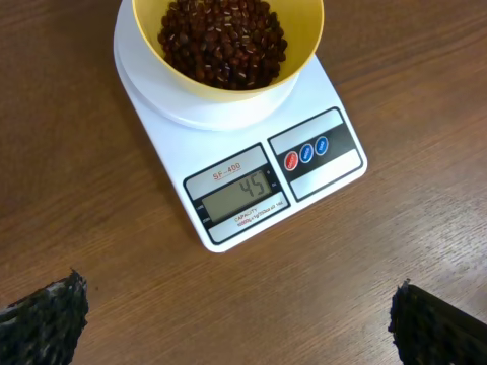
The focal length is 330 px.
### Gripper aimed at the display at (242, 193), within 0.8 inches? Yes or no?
No

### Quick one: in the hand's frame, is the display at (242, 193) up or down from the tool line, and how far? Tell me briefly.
Shift 1.8 inches down.

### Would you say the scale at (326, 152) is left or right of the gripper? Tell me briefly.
The scale at (326, 152) is positioned to the gripper's right.

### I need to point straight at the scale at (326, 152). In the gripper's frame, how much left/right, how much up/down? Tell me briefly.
Shift 2.6 inches right and 0.9 inches down.

